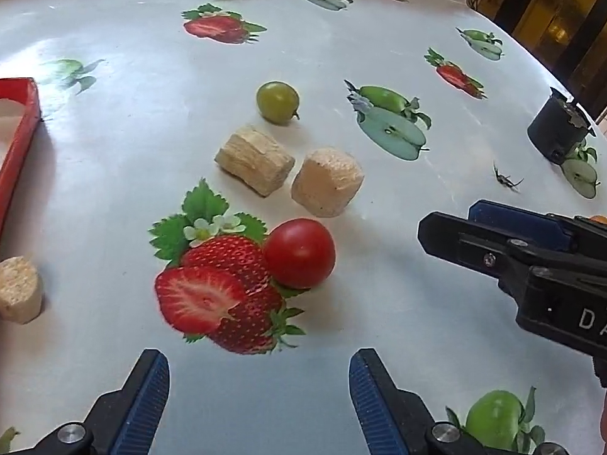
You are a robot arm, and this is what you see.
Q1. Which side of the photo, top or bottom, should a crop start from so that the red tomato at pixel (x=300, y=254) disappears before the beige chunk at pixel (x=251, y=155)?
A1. bottom

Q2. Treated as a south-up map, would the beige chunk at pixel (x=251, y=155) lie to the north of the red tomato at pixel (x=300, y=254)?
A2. no

